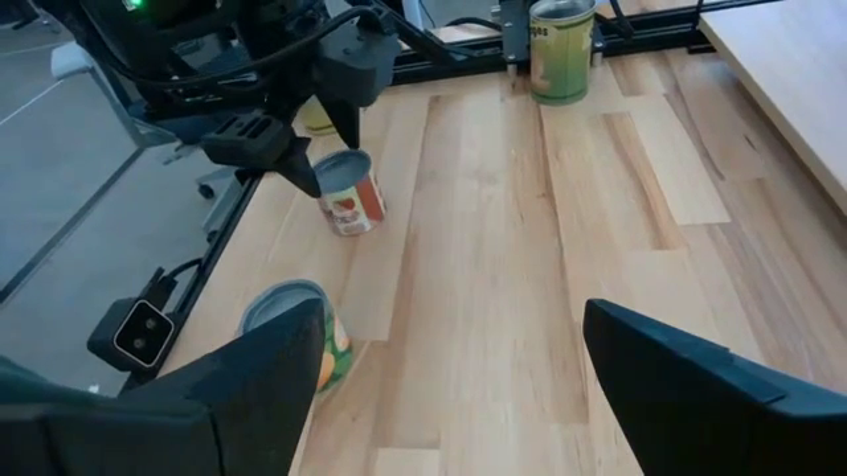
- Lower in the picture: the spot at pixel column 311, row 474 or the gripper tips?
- the spot at pixel column 311, row 474
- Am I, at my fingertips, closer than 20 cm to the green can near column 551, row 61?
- no
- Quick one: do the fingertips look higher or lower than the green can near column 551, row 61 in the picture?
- lower
